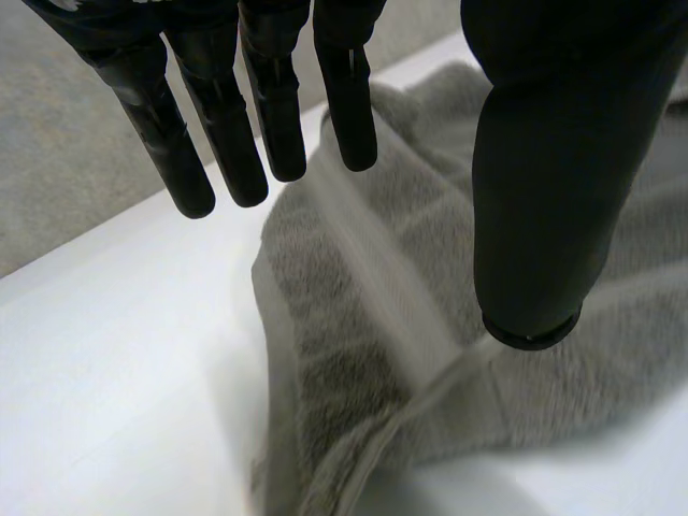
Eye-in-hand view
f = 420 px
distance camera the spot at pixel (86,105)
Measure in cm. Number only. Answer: 64
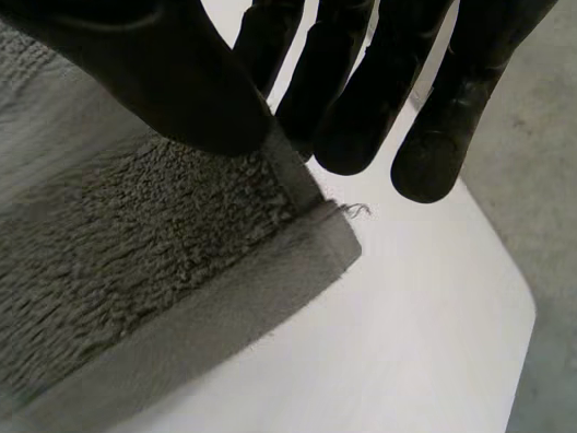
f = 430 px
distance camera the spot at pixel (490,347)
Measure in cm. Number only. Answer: 49
